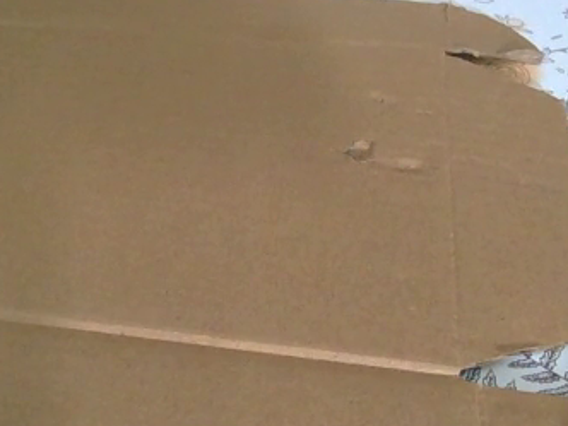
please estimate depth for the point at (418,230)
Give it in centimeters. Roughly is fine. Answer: 23cm
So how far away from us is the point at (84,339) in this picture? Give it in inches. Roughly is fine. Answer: 8in
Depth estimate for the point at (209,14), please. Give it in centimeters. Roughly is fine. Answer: 33cm
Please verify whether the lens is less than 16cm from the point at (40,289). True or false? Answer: false
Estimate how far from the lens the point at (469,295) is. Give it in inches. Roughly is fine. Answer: 8in
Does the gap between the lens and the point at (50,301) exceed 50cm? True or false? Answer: false
